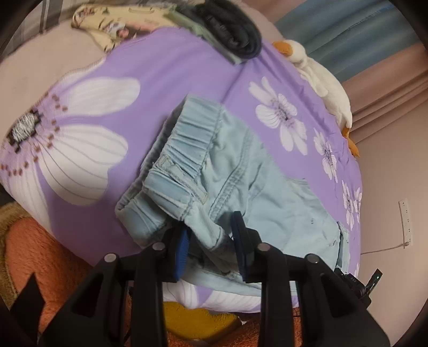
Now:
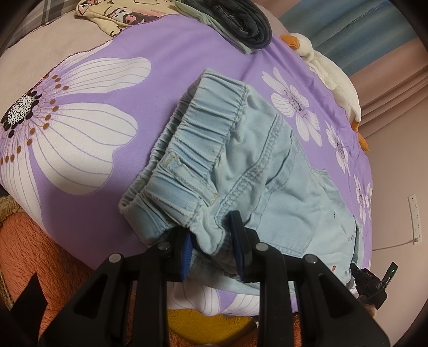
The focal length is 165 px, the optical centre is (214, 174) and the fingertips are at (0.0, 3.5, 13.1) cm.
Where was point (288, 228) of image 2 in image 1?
[266, 232]
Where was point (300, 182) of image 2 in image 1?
[276, 189]
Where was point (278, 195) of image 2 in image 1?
[258, 201]
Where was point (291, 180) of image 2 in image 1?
[267, 186]
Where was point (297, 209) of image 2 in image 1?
[275, 215]
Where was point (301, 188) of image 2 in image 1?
[277, 194]
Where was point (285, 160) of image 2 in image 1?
[259, 167]
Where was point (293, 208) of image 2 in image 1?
[272, 214]
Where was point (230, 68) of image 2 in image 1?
[216, 83]
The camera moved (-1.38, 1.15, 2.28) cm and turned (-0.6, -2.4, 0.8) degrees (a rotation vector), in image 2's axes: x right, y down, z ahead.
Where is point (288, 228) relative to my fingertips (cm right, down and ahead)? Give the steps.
In image 1: (266, 232)
Lens distortion: too large to triangulate
Estimated depth ≈ 14.7 cm
Right of the camera ≈ 7.4 cm
Down from the camera ≈ 5.4 cm
Offset = (right, down, depth) - fingertips = (7.4, 5.4, 14.7) - (0.0, 3.5, 13.1) = (7.4, 1.9, 1.6) cm
Is that point where the fingertips would close? no
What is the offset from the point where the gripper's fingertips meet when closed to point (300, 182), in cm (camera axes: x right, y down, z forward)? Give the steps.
In image 1: (276, 189)
Lens distortion: too large to triangulate
Estimated depth ≈ 15.2 cm
Right of the camera ≈ 8.9 cm
Down from the camera ≈ 0.8 cm
Offset = (right, down, depth) - fingertips = (8.9, 0.8, 15.2) - (0.0, 3.5, 13.1) = (8.9, -2.7, 2.1) cm
Is that point where the fingertips would close? no
